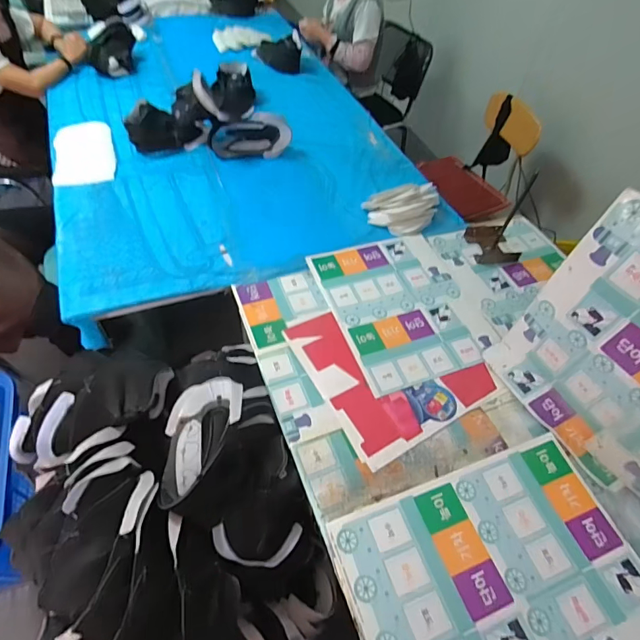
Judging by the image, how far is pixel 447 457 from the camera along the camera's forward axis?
888 mm

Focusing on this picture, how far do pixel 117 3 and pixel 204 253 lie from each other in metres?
1.793

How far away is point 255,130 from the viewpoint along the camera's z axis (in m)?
1.485

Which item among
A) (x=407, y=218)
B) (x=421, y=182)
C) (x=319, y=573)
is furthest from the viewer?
(x=421, y=182)

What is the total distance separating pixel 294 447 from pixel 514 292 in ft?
2.542

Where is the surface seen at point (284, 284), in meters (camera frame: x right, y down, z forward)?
(-0.099, -0.097, 1.156)

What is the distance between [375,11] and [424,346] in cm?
174.0

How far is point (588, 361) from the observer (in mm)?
849

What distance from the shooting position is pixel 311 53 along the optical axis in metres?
2.101

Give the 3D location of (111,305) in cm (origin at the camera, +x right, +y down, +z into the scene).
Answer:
(-53.6, -3.8, 108.0)

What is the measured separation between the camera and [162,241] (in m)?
1.228

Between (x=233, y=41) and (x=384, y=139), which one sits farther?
(x=233, y=41)

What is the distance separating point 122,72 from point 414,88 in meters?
1.598

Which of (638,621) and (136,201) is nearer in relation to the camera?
(638,621)

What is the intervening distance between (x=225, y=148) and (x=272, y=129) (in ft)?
0.589

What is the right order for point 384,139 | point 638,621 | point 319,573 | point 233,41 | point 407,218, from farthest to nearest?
1. point 233,41
2. point 384,139
3. point 407,218
4. point 319,573
5. point 638,621

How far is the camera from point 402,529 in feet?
2.599

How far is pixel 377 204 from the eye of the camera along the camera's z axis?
1.330 metres

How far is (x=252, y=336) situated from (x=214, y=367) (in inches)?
4.73

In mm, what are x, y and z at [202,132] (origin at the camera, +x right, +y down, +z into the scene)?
(-440, -705, 1581)

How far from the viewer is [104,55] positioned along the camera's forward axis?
1.784 metres

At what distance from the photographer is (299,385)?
0.968 meters
